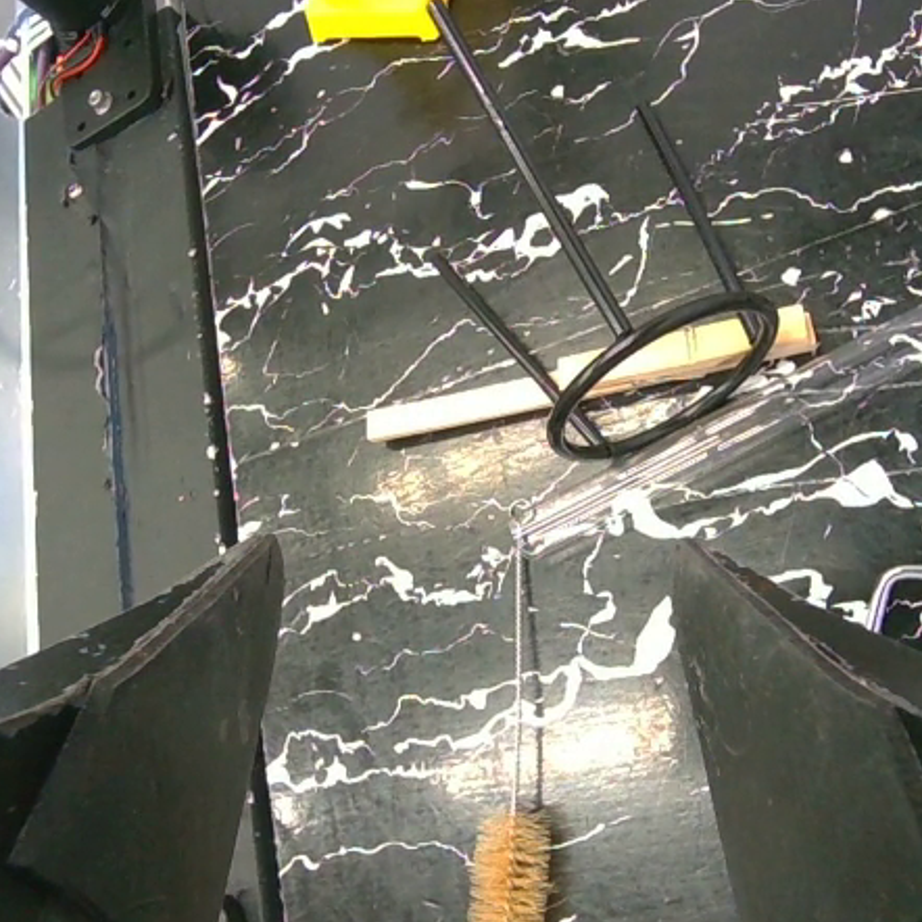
To get closer to the wooden stick near 691,353, which way should the gripper slide sideways in the camera's view, right or left?
right
After mirroring the image horizontally, which of the two has the larger x coordinate, the wooden stick near 691,353 or the tan-bristled brush near 510,868?
the tan-bristled brush
